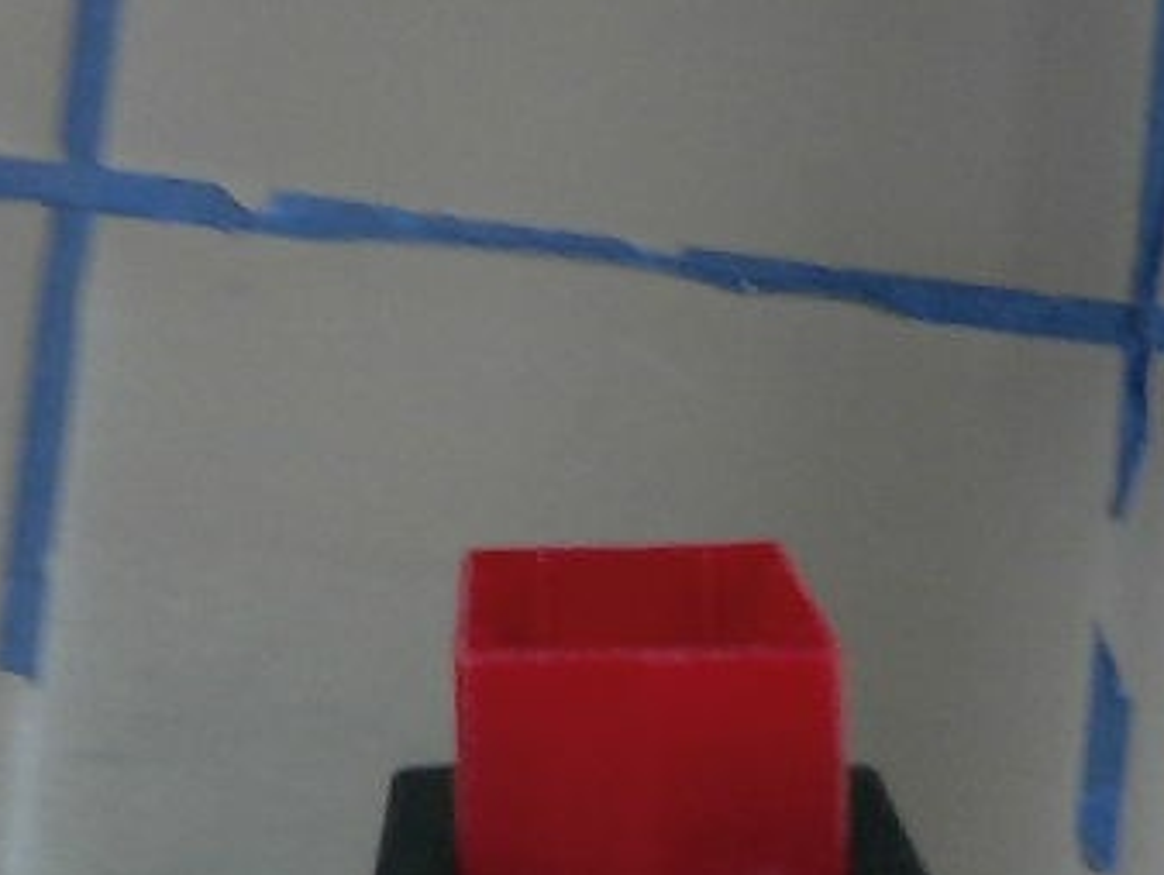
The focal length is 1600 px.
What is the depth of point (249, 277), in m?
0.34
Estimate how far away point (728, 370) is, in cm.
34.7
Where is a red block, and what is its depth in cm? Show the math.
Pixel: (652, 763)
Edges: (460, 833), (845, 825)
Size in pixels = √((845 - 460)² + (833 - 825)²) = 385 px
Physical size ≈ 3.2 cm
Depth = focal length · physical size / size in pixels = 1600 · 3.2 / 385 = 13.3 cm
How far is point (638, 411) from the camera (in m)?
0.35
